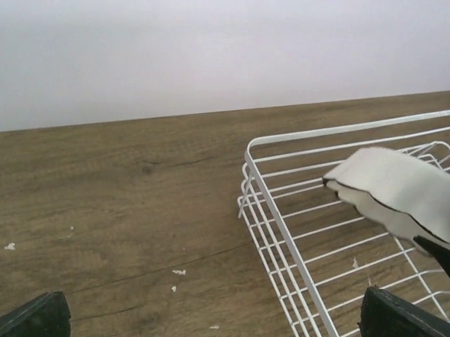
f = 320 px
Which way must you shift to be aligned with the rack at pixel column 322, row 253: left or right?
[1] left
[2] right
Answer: 2
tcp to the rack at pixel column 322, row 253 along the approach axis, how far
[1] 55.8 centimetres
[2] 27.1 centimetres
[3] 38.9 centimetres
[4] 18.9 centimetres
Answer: 2
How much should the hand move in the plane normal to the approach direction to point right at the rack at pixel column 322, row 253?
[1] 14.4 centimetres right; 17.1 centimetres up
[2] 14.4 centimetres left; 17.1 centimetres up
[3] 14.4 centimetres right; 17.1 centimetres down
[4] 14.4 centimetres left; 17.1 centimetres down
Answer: 3
